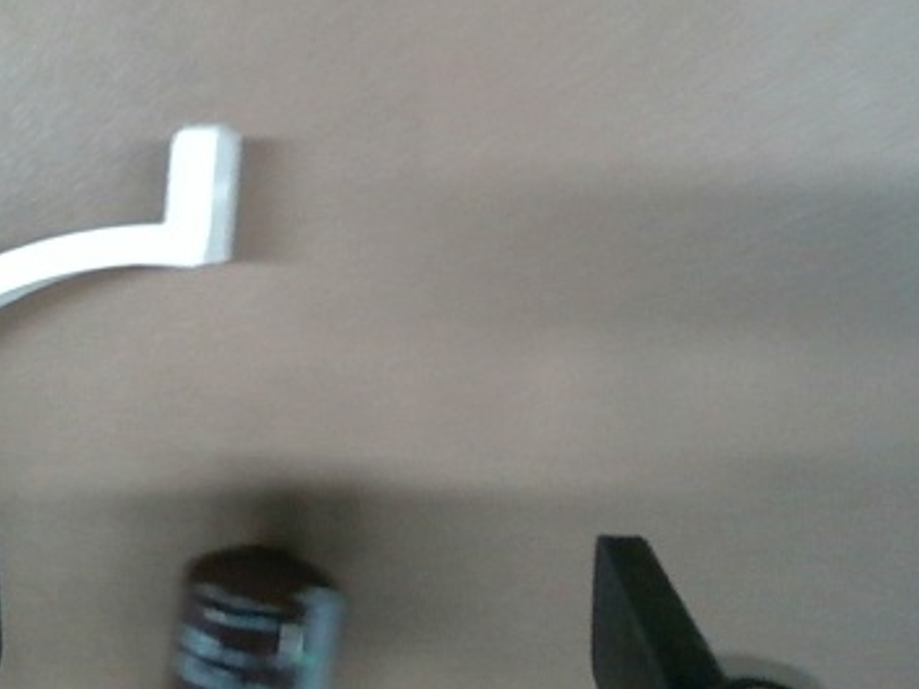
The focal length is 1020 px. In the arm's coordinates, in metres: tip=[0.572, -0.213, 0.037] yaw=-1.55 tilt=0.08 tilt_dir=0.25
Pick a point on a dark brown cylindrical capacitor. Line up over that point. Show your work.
Dark brown cylindrical capacitor: at (254, 645)
Going straight down, the gripper lands at: (312, 505)
Error right in the image ≈ -0.009 m
Error up in the image ≈ -0.017 m
Image right, in the arm's axes = (cos(yaw), sin(yaw)) = (cos(-1.55), sin(-1.55)) = (0.021, -1.000)
Image up, in the arm's axes = (-sin(yaw), cos(yaw)) = (1.000, 0.021)
Move = error right × image right + error up × image up = -0.009 × (0.021, -1.000) + (-0.017) × (1.000, 0.021) = (-0.017, 0.009) m
New position = tip + move = (0.572, -0.213) + (-0.017, 0.009) = (0.555, -0.204) m
Length of the move = √((-0.017)² + 0.009²) = 0.019 m
Lined up to begin with (within 0.02 m)? 0.019 < 0.02, so yes
